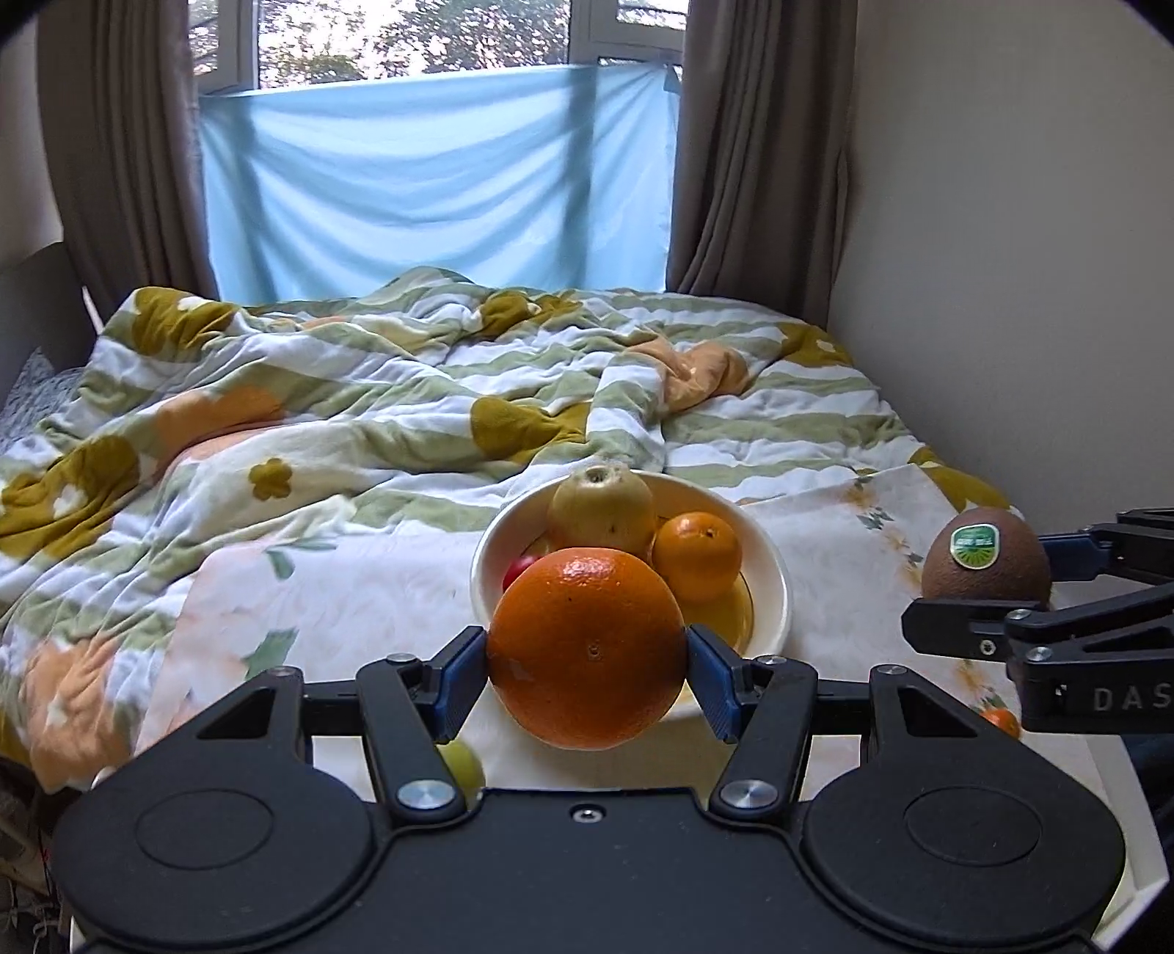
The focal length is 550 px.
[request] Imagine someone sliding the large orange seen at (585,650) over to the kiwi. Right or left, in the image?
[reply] Right
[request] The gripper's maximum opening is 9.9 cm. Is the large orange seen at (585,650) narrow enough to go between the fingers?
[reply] Yes
